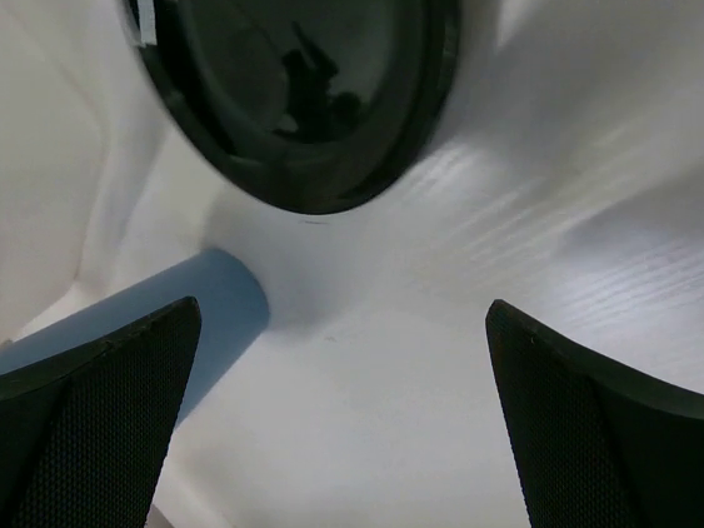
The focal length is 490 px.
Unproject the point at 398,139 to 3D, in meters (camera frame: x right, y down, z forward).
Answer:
(0.015, -0.040, 0.158)

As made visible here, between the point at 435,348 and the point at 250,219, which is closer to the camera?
the point at 435,348

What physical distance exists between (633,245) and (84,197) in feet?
1.074

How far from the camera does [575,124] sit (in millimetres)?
137

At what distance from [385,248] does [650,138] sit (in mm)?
107

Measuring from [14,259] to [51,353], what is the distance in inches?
5.44

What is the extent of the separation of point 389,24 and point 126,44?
0.159 meters

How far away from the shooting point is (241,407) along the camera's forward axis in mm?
384

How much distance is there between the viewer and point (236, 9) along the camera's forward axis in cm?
17.5

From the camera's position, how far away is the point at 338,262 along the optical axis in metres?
0.230

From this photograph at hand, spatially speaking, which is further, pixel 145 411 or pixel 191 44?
pixel 191 44

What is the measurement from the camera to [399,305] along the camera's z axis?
0.725 ft

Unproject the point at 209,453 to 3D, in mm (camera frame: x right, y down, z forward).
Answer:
(-141, 187, 492)

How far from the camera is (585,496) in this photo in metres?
0.084

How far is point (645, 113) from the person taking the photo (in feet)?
0.413

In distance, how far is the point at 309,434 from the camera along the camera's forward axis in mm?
340

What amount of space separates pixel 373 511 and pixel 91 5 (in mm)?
349

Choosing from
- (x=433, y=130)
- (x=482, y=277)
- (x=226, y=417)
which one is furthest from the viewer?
(x=226, y=417)

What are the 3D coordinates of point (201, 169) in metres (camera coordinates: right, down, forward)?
(-0.078, -0.049, 0.254)

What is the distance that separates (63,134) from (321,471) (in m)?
0.277

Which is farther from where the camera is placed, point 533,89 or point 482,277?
point 482,277

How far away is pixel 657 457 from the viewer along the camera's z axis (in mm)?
63

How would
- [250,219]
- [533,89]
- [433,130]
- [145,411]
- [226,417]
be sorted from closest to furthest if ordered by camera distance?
[145,411], [533,89], [433,130], [250,219], [226,417]
